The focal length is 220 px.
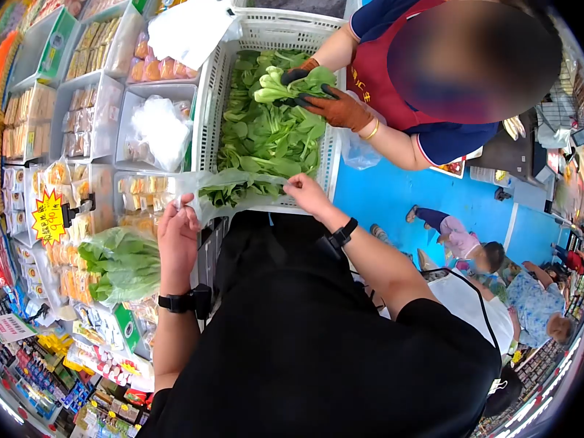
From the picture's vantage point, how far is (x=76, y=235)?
1.551 ft

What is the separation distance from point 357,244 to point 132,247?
0.63 m

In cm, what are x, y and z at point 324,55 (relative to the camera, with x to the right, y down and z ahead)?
(9.0, -41.2, 45.2)

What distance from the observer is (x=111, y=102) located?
48.2cm

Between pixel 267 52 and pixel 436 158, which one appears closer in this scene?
pixel 436 158

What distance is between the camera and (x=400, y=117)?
0.45 metres

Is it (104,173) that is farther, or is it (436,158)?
(104,173)

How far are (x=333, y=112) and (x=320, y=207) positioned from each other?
21.5cm

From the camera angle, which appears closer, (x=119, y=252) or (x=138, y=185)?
(x=119, y=252)

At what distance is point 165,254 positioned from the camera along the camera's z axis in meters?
0.34

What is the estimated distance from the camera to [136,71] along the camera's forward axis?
1.652ft

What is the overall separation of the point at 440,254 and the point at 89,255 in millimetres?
2299

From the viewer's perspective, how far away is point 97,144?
499mm

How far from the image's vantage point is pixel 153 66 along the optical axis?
51.7 centimetres

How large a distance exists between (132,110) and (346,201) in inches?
57.18

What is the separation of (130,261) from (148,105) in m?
0.48

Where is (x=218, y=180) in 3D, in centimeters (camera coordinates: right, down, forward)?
(-17.3, -9.1, 50.6)

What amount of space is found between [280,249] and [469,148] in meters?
0.51

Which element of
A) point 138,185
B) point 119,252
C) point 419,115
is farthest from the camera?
point 138,185

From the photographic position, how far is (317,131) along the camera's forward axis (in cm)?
74.0

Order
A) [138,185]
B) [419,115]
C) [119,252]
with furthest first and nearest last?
[138,185]
[119,252]
[419,115]

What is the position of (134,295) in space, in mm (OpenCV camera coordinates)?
(-526, 266, 590)

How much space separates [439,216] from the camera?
145.4 cm
